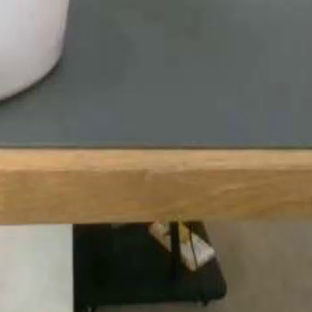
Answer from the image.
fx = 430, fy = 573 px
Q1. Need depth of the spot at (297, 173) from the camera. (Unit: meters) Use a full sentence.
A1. Seen from the camera, the spot at (297, 173) lies at a depth of 0.218 meters.

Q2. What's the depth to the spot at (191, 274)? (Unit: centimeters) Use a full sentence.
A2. The range from the camera to the spot at (191, 274) is 126.2 centimeters.

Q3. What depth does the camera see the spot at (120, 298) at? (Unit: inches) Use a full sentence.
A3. The spot at (120, 298) sits 45.8 inches from the camera.

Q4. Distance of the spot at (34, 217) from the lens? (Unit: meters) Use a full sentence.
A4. From the lens, the spot at (34, 217) is about 0.199 meters away.

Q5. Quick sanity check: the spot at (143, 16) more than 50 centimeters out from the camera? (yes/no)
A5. no

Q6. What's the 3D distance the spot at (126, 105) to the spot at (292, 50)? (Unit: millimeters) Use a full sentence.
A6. The estimated distance from the spot at (292, 50) to the spot at (126, 105) is 168 millimeters.

